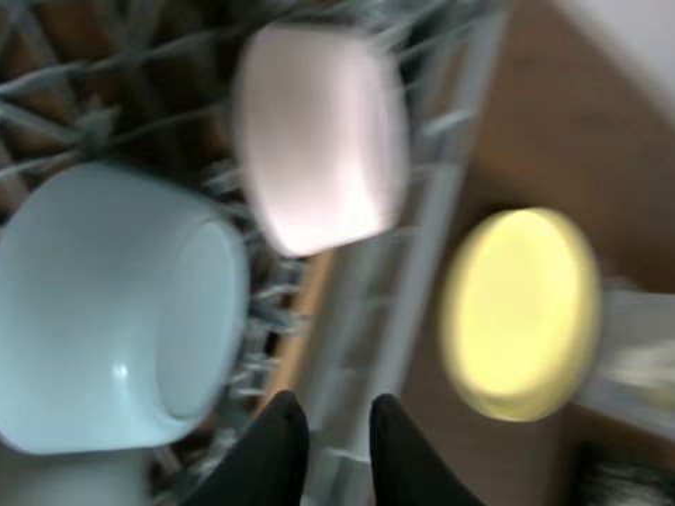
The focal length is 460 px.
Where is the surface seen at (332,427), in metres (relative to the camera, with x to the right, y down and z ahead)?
(-0.003, 0.095, 0.247)

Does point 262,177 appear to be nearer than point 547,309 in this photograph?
Yes

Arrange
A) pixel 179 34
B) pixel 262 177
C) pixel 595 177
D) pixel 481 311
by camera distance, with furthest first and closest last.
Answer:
1. pixel 595 177
2. pixel 481 311
3. pixel 179 34
4. pixel 262 177

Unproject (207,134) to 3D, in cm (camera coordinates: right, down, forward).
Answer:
(-7.7, -7.0, 26.9)

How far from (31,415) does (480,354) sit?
0.335 metres

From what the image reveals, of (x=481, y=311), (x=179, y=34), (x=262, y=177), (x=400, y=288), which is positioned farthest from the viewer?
(x=481, y=311)

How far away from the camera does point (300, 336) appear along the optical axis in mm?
286

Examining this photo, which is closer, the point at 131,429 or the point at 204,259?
the point at 131,429

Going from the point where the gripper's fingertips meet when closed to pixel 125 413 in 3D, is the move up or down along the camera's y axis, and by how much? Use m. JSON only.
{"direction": "down", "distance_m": 0.020}

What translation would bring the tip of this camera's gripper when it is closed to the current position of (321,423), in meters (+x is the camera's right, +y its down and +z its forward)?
(-0.008, 0.061, 0.158)

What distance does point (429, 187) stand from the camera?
247 millimetres

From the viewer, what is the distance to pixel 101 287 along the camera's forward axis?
0.483ft

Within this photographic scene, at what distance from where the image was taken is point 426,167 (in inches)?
10.08

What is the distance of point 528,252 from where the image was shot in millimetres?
425

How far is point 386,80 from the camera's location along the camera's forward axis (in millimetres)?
233

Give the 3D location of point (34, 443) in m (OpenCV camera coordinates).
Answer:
(-0.107, 0.067, 0.159)

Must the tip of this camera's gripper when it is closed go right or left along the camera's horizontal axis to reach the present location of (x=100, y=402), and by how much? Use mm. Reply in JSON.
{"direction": "left", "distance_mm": 77}

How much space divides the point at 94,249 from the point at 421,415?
292 millimetres

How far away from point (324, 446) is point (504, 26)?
38.9 cm

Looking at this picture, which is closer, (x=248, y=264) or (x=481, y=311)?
(x=248, y=264)

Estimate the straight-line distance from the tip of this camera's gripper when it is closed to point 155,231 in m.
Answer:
0.102

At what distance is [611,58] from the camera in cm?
50.0

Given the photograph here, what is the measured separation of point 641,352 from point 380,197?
0.452 meters

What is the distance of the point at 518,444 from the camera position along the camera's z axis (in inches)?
16.75

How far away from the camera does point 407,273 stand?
0.239m

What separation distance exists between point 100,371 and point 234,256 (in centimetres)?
7.5

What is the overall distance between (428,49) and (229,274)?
7.96 inches
